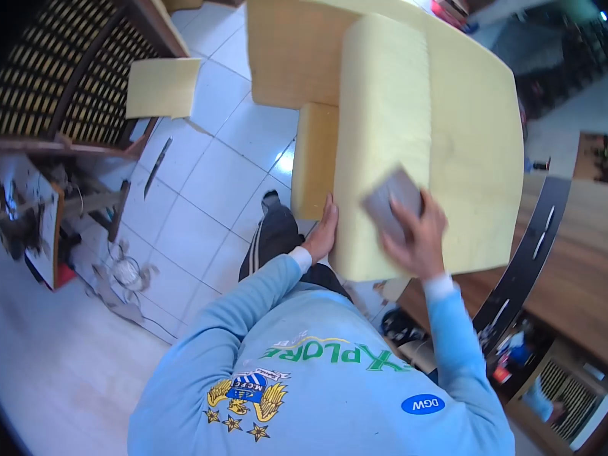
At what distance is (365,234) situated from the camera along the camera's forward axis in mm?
440

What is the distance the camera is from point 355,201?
44.4 cm

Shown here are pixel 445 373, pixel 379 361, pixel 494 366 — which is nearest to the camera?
pixel 379 361

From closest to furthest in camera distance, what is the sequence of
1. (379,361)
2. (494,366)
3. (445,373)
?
(379,361), (445,373), (494,366)

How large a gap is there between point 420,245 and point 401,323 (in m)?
1.340

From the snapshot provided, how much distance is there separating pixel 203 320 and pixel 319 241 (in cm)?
28.0

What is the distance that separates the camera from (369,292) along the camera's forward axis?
58.70 inches

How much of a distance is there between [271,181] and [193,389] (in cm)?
122.6

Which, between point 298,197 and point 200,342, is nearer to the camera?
point 200,342

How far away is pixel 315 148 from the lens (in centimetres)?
112.9

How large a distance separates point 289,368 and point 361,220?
30.5 cm

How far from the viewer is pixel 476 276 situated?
0.892 metres

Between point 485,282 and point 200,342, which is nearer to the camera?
point 200,342

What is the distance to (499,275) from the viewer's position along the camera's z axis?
844mm

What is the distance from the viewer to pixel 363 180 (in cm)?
42.9

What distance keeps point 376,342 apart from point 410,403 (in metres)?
0.136

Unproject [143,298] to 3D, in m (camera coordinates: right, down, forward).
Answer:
(-1.138, 0.475, 1.313)

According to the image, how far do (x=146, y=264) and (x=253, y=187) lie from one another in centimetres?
89.3

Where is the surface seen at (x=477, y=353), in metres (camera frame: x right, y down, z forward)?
(0.322, 0.235, 0.301)

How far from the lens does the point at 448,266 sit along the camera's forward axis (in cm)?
50.8

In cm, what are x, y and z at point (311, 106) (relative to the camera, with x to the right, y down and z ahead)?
(3.2, -61.9, 108.5)

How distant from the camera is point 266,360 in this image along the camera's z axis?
0.777ft

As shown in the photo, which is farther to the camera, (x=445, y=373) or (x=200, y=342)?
(x=445, y=373)
